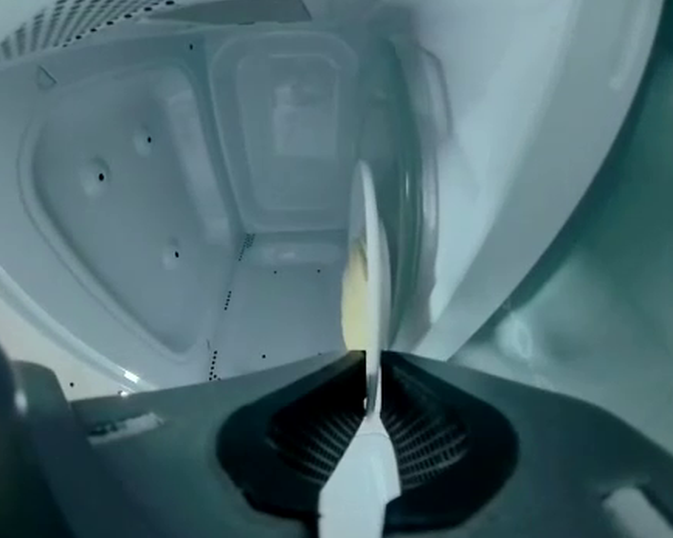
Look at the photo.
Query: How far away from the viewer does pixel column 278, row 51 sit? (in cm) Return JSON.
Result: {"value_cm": 17}
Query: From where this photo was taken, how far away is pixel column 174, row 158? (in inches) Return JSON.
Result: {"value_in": 8}
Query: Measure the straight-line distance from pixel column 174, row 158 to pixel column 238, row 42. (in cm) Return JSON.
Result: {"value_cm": 13}
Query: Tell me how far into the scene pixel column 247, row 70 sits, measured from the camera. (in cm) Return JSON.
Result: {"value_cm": 18}
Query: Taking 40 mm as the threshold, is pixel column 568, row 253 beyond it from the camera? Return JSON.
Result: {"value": true}
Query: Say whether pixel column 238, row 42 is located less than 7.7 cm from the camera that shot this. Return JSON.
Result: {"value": false}
